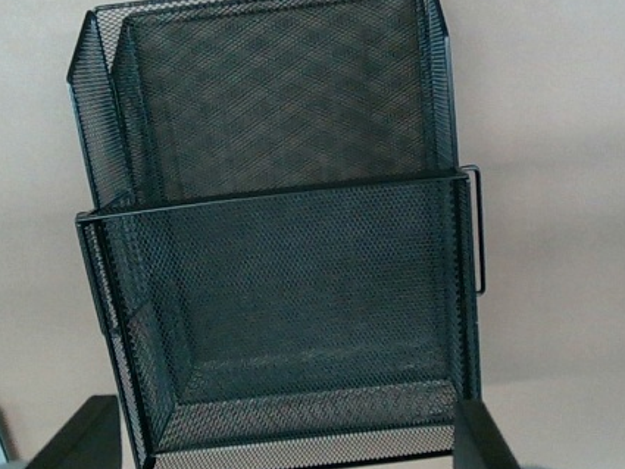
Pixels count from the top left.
Is pixel (516, 425) out past 70 centimeters from the camera? Yes or no?
=> No.
At what distance from the camera does pixel (363, 356) appear (centimeters)?
=> 54.7 centimeters.
Pixel (277, 181) — depth (centimeters)?
=> 50.4 centimeters.
From where this photo was taken, how far away is pixel (155, 191) (centimeters)?
=> 49.7 centimeters.
How much distance separates the camera from pixel (621, 199) (centimeters)?
=> 50.0 centimeters.
Estimate the distance that separates pixel (244, 252) and pixel (363, 356). Report lengths in centimeters.
=> 15.1 centimeters.
How far does the camera sit from pixel (244, 252) (centimeters)?
=> 52.0 centimeters.
